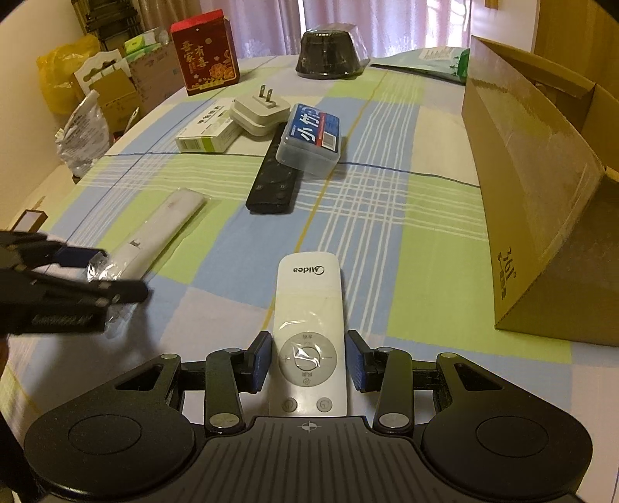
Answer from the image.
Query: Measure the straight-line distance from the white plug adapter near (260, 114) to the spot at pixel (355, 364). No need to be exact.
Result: About 292 millimetres
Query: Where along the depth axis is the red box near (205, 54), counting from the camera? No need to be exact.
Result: About 406 millimetres
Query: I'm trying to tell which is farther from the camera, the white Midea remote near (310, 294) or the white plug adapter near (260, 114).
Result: The white plug adapter
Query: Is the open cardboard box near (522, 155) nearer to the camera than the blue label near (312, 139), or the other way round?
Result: The open cardboard box
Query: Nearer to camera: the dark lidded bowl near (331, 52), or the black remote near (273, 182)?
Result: The black remote
